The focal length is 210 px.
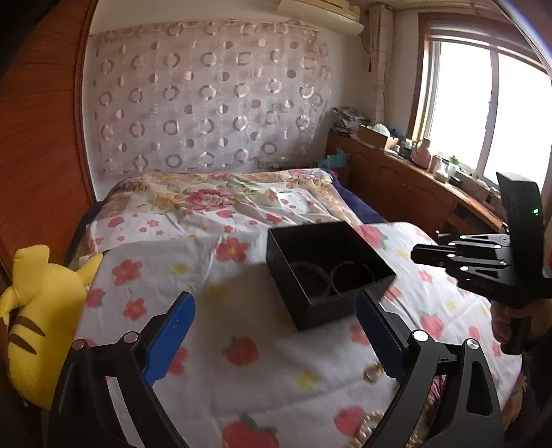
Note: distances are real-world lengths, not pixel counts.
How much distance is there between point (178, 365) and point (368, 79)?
258.5cm

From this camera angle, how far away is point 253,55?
1376 millimetres

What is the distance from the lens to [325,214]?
3.006ft

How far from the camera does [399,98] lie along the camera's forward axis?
1495 millimetres

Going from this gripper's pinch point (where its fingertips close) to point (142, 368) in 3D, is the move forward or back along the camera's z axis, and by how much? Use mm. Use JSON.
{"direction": "back", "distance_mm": 78}

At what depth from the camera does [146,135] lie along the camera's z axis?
148.8 cm

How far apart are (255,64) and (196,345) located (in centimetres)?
205.5

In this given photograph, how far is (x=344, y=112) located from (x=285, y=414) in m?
2.361

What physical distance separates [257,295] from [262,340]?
0.211 ft

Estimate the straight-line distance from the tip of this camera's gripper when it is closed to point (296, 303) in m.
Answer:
0.095

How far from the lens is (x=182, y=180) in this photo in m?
1.145

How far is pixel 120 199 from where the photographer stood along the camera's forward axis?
86.3 cm

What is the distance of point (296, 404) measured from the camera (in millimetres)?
151

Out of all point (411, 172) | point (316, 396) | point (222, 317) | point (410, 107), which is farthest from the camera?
point (410, 107)

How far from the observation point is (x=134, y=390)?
0.038 m

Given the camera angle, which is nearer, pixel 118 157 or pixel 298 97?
pixel 118 157

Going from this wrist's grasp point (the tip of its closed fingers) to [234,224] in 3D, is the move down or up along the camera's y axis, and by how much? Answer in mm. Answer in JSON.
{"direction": "up", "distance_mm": 76}

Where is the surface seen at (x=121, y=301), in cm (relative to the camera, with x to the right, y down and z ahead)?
(-20.3, 8.8, 21.4)

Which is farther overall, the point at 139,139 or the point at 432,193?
the point at 139,139

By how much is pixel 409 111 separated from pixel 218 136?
1837 millimetres

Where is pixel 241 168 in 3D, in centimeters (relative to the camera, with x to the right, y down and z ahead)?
(-33.9, -65.9, 202.8)

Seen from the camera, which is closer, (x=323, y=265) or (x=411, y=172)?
(x=323, y=265)

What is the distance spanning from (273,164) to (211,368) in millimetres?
2109

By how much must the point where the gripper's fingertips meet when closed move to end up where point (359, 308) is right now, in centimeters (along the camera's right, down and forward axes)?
(4.6, 0.6, -2.6)

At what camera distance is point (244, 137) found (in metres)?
1.846

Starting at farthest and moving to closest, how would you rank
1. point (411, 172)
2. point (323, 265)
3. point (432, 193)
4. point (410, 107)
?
point (410, 107)
point (411, 172)
point (432, 193)
point (323, 265)

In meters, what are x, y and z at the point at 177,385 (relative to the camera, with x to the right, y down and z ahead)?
(-0.094, 0.146, 0.150)
